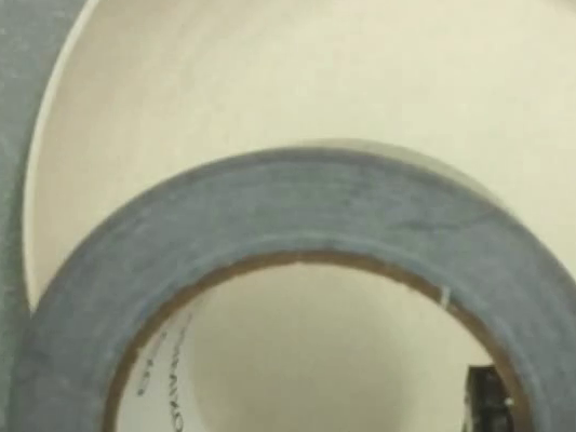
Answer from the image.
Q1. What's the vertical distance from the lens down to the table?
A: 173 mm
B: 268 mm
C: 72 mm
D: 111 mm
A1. B

